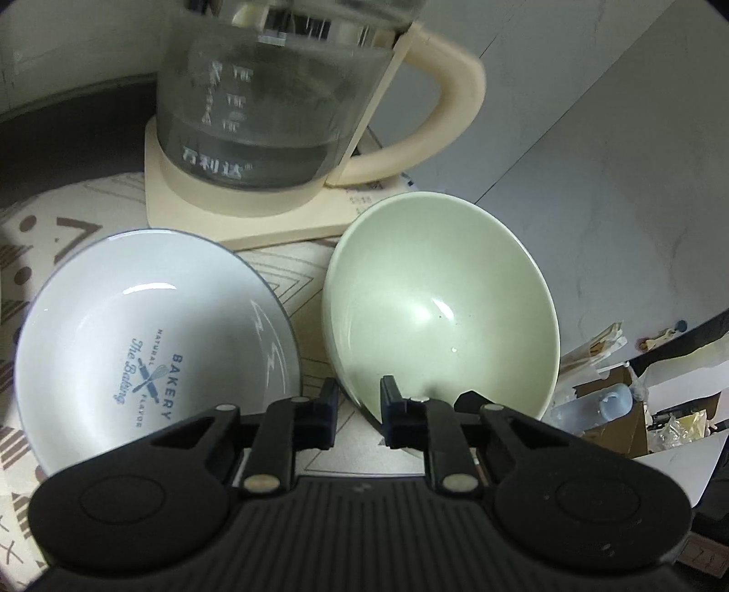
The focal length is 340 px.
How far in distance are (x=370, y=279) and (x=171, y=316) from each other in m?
0.124

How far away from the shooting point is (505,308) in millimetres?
204

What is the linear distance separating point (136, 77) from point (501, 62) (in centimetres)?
49.1

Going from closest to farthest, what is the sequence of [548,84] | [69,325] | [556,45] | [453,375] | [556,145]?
1. [69,325]
2. [453,375]
3. [556,45]
4. [548,84]
5. [556,145]

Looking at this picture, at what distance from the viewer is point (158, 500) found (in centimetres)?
4.8

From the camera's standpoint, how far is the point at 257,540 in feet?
0.142

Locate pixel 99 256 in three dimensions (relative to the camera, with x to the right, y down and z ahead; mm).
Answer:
(-156, -28, 157)

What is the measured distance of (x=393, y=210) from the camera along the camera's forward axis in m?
0.177

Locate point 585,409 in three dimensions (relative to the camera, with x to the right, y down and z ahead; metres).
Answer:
(0.442, 0.208, 0.538)

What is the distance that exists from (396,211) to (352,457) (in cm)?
15.1

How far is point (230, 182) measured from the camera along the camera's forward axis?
0.597 ft

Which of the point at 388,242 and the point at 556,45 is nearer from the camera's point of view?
the point at 388,242

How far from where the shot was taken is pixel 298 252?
0.813 feet

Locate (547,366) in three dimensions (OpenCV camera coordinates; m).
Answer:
(0.109, 0.037, 0.175)

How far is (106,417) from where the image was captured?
0.147m

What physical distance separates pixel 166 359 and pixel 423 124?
8.78 inches

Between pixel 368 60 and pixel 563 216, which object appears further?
pixel 563 216

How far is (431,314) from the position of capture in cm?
21.9

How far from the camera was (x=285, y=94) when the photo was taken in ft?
0.463

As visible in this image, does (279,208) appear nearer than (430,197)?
No

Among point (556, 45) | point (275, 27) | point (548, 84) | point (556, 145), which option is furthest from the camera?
point (556, 145)

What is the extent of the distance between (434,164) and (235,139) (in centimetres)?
54.6

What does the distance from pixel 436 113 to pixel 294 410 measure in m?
0.196
